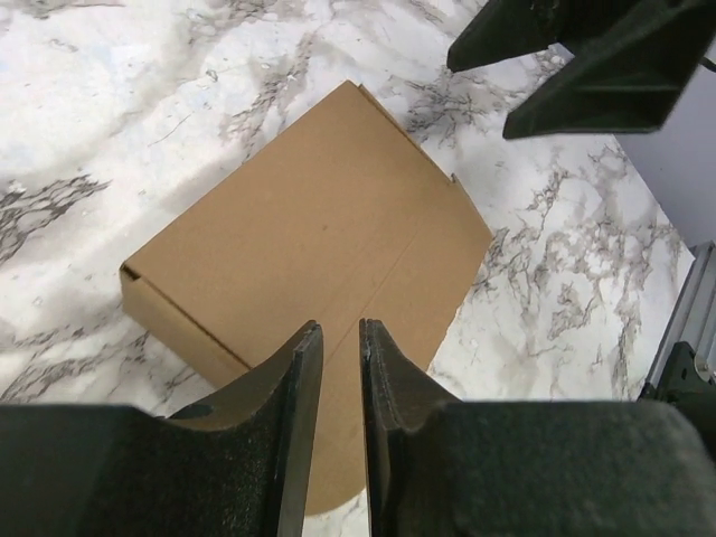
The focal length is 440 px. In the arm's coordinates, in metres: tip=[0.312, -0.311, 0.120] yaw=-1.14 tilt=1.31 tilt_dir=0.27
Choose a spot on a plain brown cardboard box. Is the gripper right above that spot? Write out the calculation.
Plain brown cardboard box: at (339, 228)
Where the gripper would land: (248, 375)
Offset right in the picture ≈ 0.025 m
Offset up in the picture ≈ 0.069 m
Picture right, in the arm's axes = (cos(yaw), sin(yaw)) = (cos(-1.14), sin(-1.14)) = (0.418, -0.909)
Picture up, in the arm's axes = (-sin(yaw), cos(yaw)) = (0.909, 0.418)
Move = offset right × picture right + offset up × picture up = 0.025 × (0.418, -0.909) + 0.069 × (0.909, 0.418) = (0.073, 0.006) m
New position = tip + move = (0.312, -0.311) + (0.073, 0.006) = (0.385, -0.305) m
Distance to move = √(0.073² + 0.006²) = 0.073 m
Lined up (within 0.02 m)? 0.073 ≥ 0.02, so no
